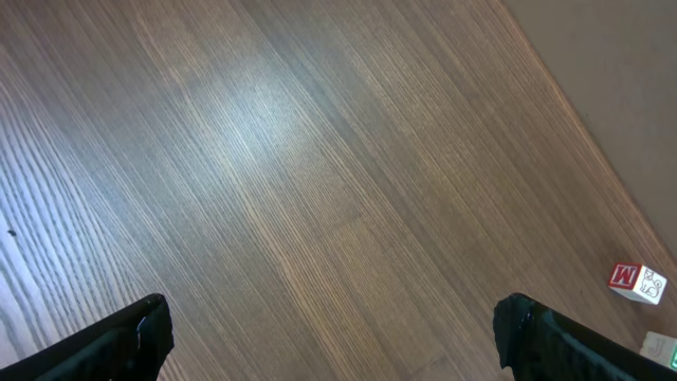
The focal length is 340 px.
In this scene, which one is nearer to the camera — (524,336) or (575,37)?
(524,336)

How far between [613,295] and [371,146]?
314mm

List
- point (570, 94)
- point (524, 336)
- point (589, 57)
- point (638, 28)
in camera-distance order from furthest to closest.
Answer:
point (570, 94)
point (589, 57)
point (638, 28)
point (524, 336)

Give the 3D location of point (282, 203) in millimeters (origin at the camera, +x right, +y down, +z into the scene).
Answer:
(-56, 12, 347)

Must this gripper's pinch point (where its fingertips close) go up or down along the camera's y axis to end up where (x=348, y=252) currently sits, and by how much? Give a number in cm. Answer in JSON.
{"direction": "down", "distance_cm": 2.8}

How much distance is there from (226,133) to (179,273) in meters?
0.14

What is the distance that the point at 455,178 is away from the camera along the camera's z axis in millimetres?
374

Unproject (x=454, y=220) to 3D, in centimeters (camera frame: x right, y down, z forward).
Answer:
(12.3, 3.1, 36.7)

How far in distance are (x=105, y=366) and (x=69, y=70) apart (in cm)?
38.4

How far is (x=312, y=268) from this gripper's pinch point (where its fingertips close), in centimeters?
25.1

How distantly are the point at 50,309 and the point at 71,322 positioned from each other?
0.02 m

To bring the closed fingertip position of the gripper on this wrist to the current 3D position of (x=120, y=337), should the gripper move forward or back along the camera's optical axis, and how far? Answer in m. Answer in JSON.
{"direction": "back", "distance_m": 0.022}

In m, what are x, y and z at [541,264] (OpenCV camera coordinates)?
(0.220, 0.079, 0.371)

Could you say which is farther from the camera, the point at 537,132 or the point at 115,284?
the point at 537,132

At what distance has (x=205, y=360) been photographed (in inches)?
12.53

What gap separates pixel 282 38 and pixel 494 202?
0.959 feet

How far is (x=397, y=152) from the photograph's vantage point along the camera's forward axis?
37.0 cm

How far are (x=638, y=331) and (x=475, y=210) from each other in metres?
0.23

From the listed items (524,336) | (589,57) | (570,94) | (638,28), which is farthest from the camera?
(570,94)

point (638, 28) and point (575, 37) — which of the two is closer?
point (638, 28)

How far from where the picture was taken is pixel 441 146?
37.7 centimetres

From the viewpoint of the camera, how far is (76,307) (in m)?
0.31

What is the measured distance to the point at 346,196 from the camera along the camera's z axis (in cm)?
35.6

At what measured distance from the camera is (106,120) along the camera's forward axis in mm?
338

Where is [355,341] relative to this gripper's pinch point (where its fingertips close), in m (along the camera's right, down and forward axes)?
(0.018, 0.113, 0.241)

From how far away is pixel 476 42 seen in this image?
1.318ft

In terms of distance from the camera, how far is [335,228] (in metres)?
0.35
